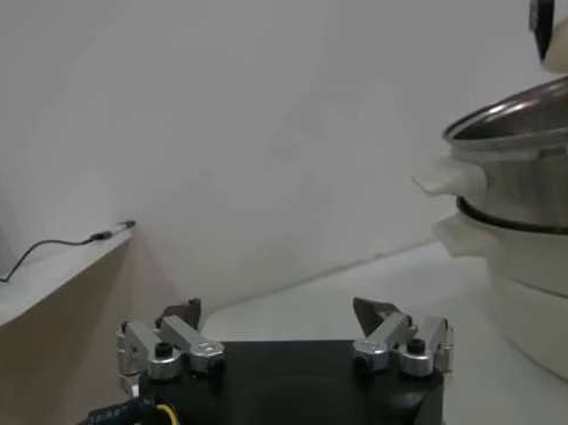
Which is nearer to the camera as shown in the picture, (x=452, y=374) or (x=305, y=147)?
(x=452, y=374)

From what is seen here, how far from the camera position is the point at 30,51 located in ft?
2.13

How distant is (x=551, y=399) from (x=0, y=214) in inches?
35.47

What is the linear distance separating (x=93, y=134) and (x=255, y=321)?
448mm

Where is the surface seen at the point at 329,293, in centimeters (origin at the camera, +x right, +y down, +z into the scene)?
(7.4, 13.5, 63.7)

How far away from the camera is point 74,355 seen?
2.560 ft

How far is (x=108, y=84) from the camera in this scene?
655 mm

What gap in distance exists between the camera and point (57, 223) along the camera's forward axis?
2.368ft

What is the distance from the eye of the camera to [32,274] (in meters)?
0.58

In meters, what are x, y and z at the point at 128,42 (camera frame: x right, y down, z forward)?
(-0.268, -0.294, 0.637)

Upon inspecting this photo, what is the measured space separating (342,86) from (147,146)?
14.13 inches

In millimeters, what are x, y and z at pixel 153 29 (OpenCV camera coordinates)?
(-223, -311, 631)

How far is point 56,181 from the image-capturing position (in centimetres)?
70.2

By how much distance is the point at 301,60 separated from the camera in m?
0.63

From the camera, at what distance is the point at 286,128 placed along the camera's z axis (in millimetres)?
660

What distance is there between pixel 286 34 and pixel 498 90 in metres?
0.35

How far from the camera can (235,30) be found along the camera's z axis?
2.054ft

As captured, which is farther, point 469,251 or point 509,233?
point 469,251

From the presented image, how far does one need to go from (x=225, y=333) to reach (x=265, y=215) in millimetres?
218

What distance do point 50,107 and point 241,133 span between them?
360 mm

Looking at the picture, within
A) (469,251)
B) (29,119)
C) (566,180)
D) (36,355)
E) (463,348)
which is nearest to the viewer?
(566,180)

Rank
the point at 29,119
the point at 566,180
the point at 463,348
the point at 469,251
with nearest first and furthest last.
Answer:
the point at 566,180 → the point at 469,251 → the point at 463,348 → the point at 29,119

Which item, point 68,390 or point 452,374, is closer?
point 452,374
